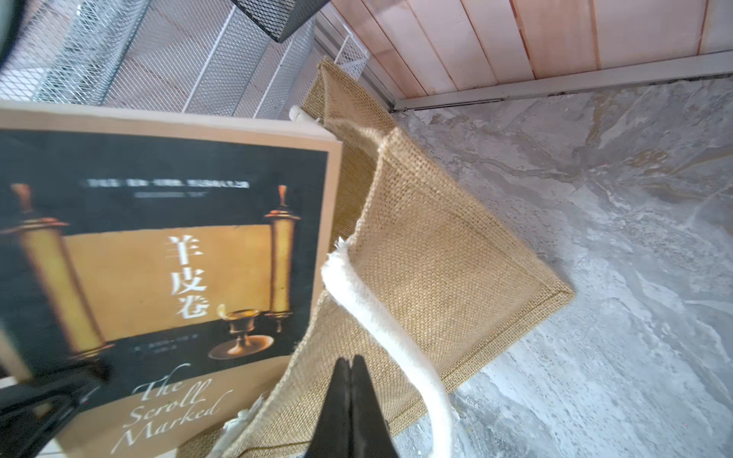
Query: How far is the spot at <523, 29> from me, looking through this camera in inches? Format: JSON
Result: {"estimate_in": 12.1}
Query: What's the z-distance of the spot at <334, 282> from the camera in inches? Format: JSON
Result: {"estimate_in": 4.0}
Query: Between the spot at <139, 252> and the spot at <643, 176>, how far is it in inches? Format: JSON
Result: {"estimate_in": 14.4}
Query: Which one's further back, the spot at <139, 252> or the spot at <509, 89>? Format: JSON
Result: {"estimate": "spot at <509, 89>"}
